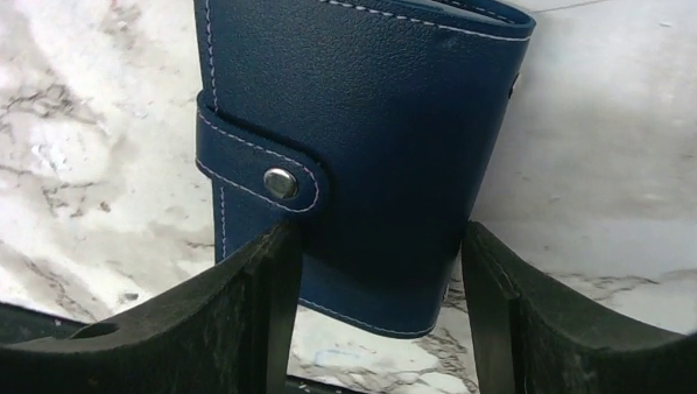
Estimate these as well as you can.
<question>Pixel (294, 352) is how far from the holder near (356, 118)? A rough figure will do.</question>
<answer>roughly 5 in</answer>
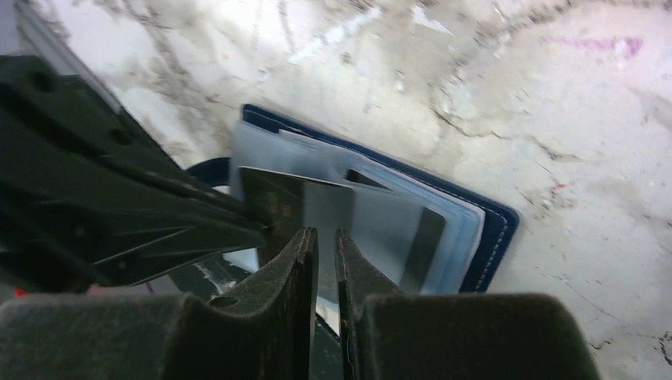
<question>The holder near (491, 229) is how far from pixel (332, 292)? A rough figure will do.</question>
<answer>roughly 4 in</answer>
